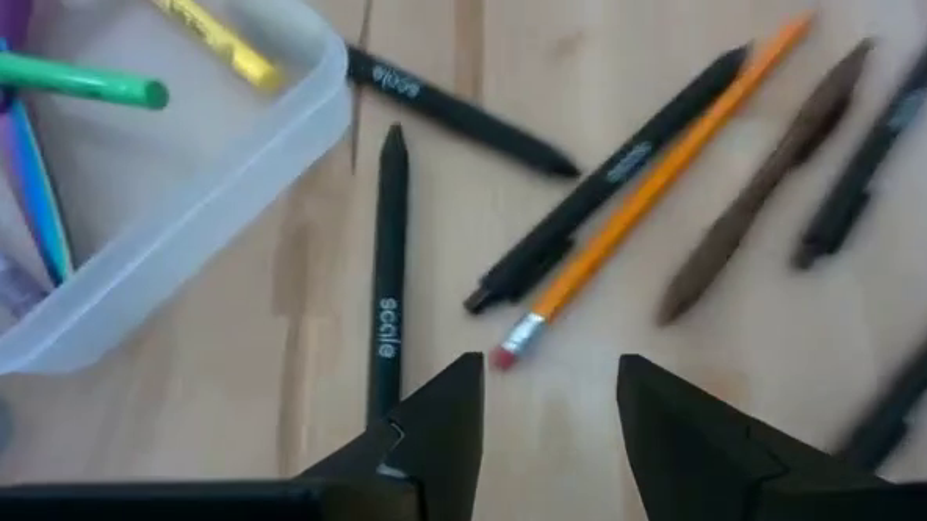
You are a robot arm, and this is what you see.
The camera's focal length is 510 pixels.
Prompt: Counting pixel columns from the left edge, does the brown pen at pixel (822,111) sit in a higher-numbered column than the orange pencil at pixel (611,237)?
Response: yes

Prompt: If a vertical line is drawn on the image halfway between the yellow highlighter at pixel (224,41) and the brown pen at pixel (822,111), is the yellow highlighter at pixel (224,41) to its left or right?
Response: left

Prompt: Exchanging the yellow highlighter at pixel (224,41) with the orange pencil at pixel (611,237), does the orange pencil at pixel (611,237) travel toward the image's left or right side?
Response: left

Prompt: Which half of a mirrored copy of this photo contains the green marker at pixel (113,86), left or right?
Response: right

